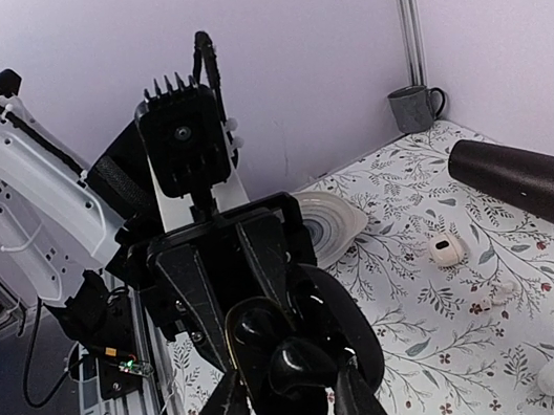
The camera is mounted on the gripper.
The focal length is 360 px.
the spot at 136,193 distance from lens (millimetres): 241
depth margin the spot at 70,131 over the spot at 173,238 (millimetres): 351
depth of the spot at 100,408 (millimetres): 417
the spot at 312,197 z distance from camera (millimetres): 634
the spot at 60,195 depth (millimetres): 264
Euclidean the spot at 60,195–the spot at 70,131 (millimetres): 340
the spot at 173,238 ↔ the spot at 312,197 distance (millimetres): 467
